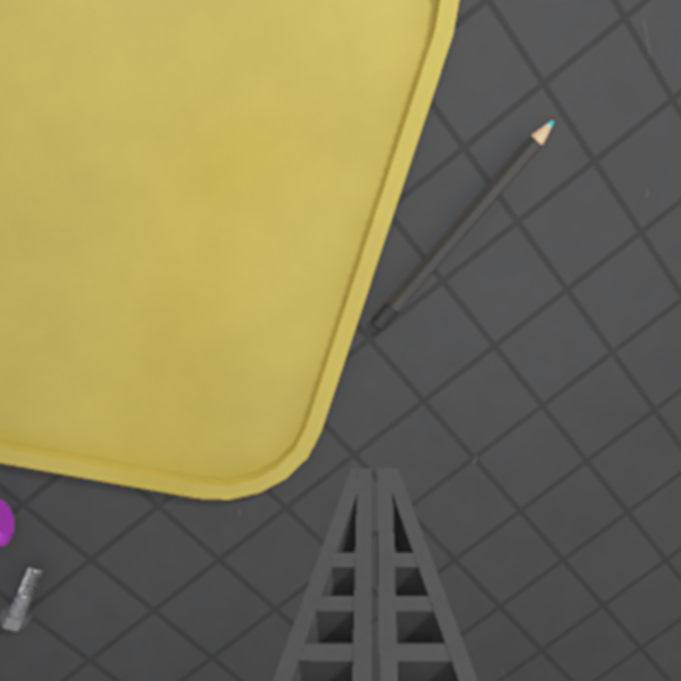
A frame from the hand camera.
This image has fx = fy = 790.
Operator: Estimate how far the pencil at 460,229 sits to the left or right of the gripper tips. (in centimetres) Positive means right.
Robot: 4
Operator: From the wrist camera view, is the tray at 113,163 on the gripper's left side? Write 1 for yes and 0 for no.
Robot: 1
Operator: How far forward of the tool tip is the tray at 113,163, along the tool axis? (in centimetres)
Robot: 22
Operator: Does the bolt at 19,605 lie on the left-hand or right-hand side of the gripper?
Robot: left
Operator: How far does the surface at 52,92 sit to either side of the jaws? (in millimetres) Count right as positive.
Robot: -132
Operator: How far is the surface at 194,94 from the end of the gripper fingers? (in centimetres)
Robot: 24
